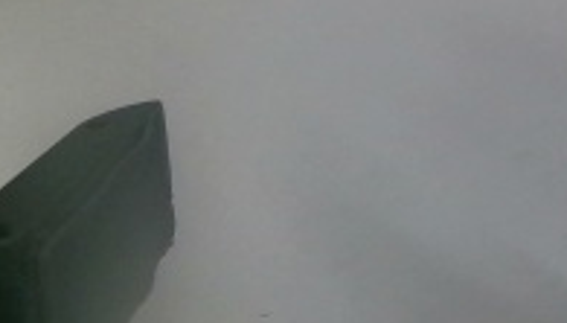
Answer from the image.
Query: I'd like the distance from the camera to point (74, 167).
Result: about 82 millimeters
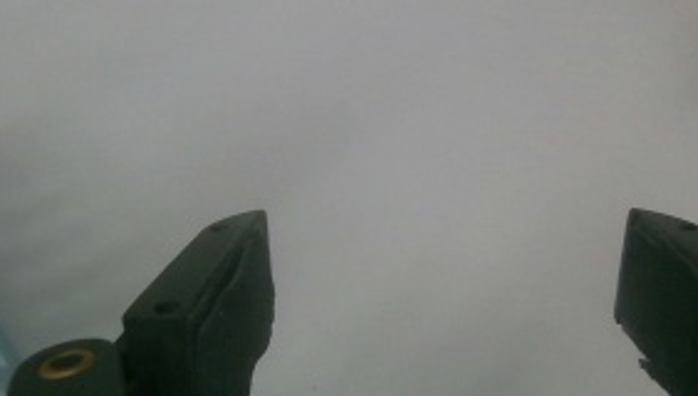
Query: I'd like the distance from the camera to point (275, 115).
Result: about 235 millimeters
